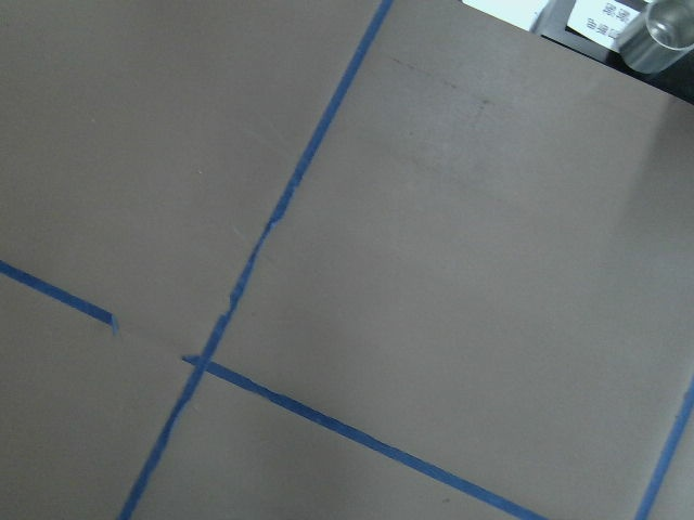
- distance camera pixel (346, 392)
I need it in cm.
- approximately 43.4 cm
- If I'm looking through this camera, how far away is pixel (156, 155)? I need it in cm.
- approximately 45.2 cm
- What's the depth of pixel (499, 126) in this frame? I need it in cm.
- approximately 45.5 cm
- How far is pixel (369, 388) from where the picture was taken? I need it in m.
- approximately 0.435 m
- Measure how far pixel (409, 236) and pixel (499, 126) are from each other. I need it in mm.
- approximately 131 mm
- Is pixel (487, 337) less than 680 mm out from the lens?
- yes
